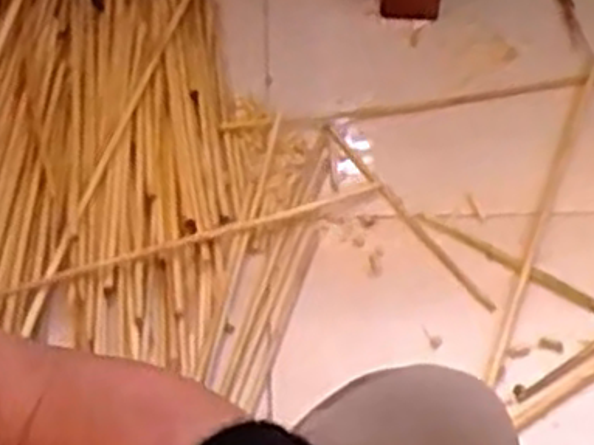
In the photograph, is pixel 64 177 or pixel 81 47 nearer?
pixel 64 177

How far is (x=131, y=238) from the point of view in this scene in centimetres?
108.5

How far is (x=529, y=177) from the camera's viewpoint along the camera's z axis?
1.150m

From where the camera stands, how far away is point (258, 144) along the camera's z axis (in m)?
1.177

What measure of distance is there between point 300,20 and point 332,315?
434 millimetres

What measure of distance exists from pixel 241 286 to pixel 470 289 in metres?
0.231

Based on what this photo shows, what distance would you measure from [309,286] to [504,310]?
0.653 ft

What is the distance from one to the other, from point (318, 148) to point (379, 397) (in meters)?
0.644

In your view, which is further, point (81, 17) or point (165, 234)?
point (81, 17)

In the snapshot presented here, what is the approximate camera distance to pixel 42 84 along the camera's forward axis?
1.222 metres

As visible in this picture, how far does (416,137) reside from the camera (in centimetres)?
119.9

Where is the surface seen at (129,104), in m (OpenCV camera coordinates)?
(-0.188, -0.132, 1.182)

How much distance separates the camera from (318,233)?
1.111 meters

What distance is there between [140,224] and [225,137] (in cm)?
14.9

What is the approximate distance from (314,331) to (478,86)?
37.7 centimetres

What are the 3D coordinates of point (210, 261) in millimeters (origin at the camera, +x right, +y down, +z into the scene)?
(-87, 39, 1069)

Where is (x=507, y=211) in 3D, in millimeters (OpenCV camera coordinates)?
(226, -12, 1125)

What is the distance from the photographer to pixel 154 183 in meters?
1.129

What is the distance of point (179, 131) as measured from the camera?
3.858ft

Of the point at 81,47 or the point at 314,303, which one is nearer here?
the point at 314,303

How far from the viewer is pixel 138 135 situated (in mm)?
1157
